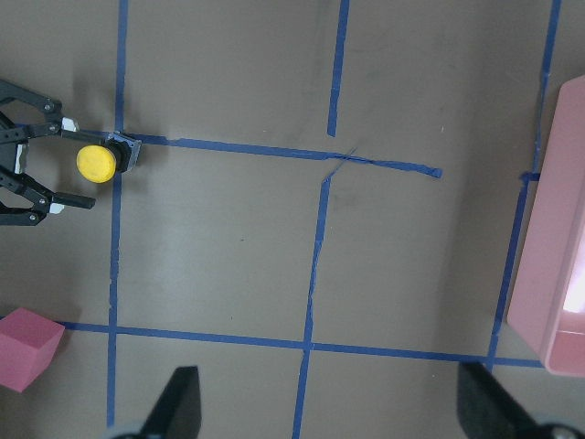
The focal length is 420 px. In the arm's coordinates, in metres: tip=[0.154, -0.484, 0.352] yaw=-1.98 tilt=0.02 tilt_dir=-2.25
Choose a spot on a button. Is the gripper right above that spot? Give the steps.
Button: at (95, 162)
Going straight down, the gripper lands at: (300, 237)
Gap right in the image ~ -0.201 m
Gap up in the image ~ 0.091 m
Image right, in the arm's axes = (cos(yaw), sin(yaw)) = (cos(-1.98), sin(-1.98)) = (-0.398, -0.917)
Image up, in the arm's axes = (-sin(yaw), cos(yaw)) = (0.917, -0.398)
Move = gap right * image right + gap up * image up = -0.201 * (-0.398, -0.917) + 0.091 * (0.917, -0.398) = (0.163, 0.148) m
Target = tip + move = (0.154, -0.484) + (0.163, 0.148) = (0.317, -0.336) m
Length of the move = sqrt(0.163**2 + 0.148**2) = 0.220 m
Lined up (within 0.02 m)? 0.220 >= 0.02, so no
